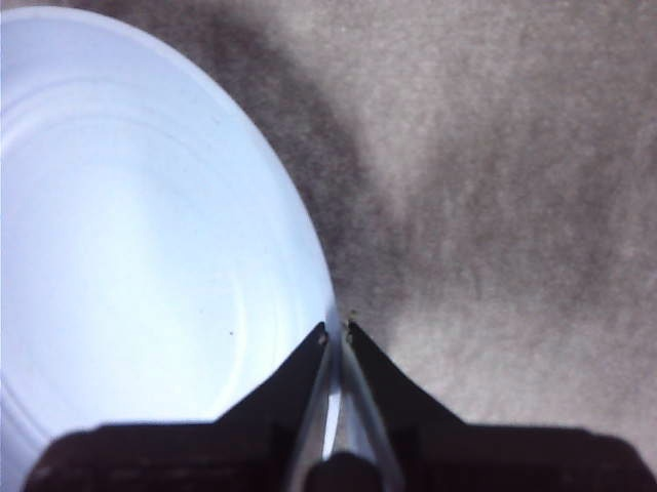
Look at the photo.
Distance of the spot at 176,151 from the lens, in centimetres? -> 15.6 cm from the camera.
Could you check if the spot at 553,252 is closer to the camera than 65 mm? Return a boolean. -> false
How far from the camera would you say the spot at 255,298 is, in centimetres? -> 15.8 cm from the camera.
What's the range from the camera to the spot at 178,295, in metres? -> 0.168 m or so.
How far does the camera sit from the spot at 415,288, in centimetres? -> About 14.1 cm.
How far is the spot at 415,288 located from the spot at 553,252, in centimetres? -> Somewhere around 4.0 cm.
